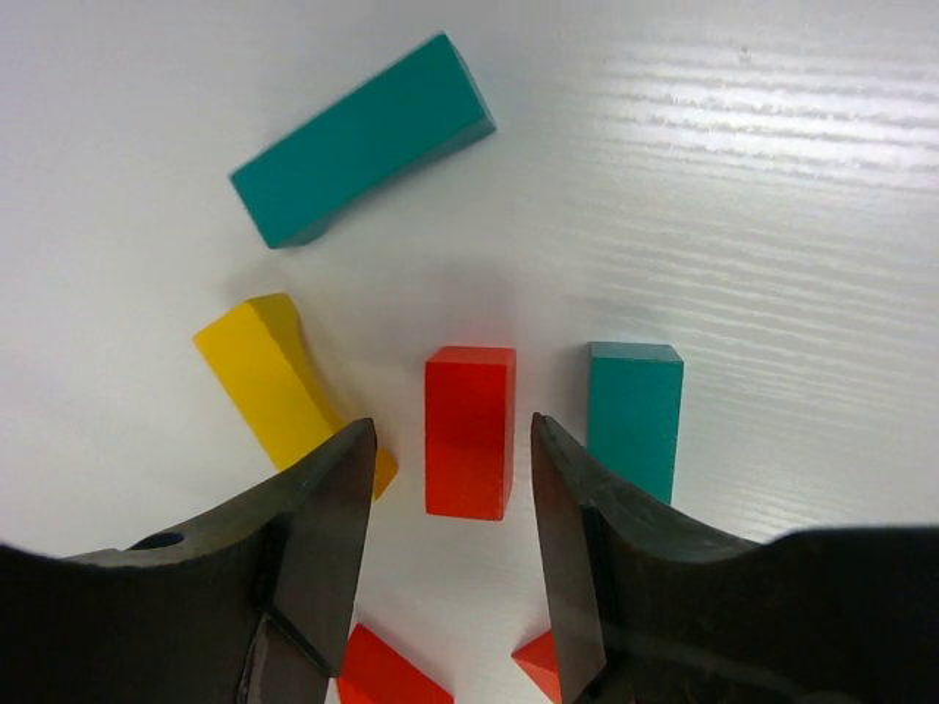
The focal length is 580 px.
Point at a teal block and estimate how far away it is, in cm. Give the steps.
Pixel: (421, 110)
Edge pixels: (249, 212), (471, 79)
Apparent span = sqrt((471 - 249)^2 + (212 - 79)^2) = 259 px
True span ≈ 7.4 cm
Depth = focal length * true span / apparent span = 580 * 7.4 / 259 = 16.6 cm
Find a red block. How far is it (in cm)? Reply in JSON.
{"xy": [467, 380], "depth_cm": 16.6}
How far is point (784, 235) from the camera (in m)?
0.169
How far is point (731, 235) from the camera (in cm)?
17.1
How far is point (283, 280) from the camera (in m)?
0.199
